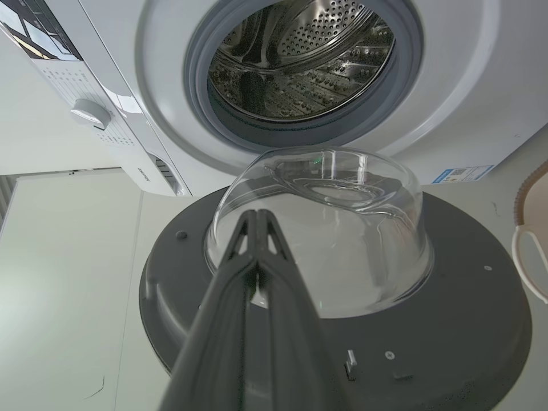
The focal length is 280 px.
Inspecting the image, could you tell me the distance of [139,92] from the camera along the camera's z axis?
381mm

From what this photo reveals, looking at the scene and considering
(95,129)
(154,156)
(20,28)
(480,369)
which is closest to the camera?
(480,369)

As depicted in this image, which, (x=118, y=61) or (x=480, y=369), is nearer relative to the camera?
(x=480, y=369)

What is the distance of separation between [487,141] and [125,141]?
2.172 ft

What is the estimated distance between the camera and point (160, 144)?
1.590 feet

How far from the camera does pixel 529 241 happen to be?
464 millimetres

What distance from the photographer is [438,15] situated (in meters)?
0.336

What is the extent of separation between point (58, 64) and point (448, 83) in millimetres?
539

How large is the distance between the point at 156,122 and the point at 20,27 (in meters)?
0.192

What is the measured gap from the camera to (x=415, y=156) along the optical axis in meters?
0.569

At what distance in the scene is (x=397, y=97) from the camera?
45.0cm

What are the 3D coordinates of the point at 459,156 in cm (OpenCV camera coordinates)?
(37.0, -9.9, 58.4)

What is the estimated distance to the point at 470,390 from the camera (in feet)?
0.751

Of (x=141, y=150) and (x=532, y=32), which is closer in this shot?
(x=532, y=32)

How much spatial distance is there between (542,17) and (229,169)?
0.510 m

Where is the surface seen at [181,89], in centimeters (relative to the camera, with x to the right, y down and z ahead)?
(-13.5, -16.8, 39.7)

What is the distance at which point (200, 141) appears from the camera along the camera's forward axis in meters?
0.510

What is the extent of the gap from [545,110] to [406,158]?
0.225 meters

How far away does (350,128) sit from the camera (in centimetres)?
53.8

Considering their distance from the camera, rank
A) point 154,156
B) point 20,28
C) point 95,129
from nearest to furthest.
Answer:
point 20,28 → point 95,129 → point 154,156

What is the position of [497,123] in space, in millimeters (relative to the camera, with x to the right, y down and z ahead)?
(385, -142, 502)

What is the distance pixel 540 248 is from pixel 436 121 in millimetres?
258

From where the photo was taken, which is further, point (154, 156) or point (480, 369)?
point (154, 156)
